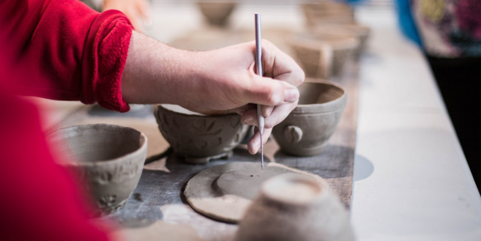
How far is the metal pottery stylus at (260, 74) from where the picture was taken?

68.3 centimetres.

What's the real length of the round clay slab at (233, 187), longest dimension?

13.4 centimetres.

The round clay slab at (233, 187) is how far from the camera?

68.1 centimetres.

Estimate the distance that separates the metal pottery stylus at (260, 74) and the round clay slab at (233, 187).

11.8 centimetres.

